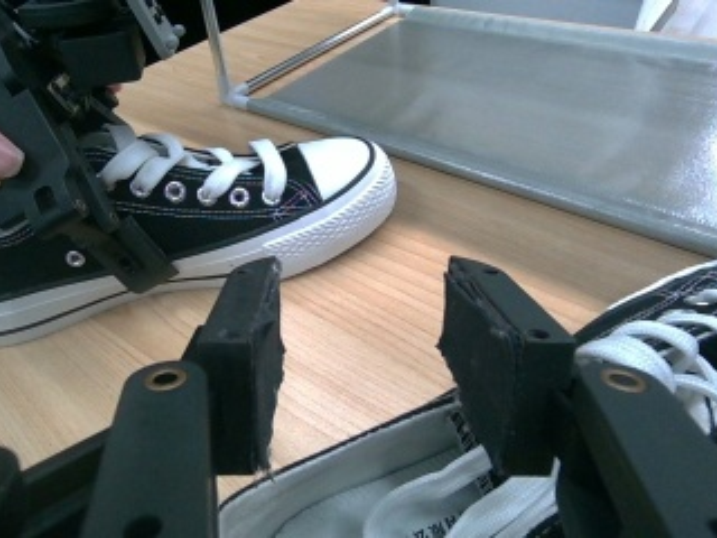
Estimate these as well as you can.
The photo places the spot at (x=263, y=23) at a depth of 564 mm.
The estimated depth of the spot at (x=249, y=50) from the camera is 508 mm.
The distance from the camera to the spot at (x=63, y=193) comes out to 183 mm.
In the depth comparison of the spot at (x=364, y=366) and the spot at (x=267, y=503), the closer one is the spot at (x=267, y=503).
A string stretched from the spot at (x=117, y=267) to the spot at (x=364, y=366) would measure 125 mm.
The estimated distance from the spot at (x=63, y=193) to the spot at (x=218, y=375) is 152 mm.
Between the spot at (x=117, y=267) and the spot at (x=218, y=375), the one that comes first in depth is the spot at (x=218, y=375).
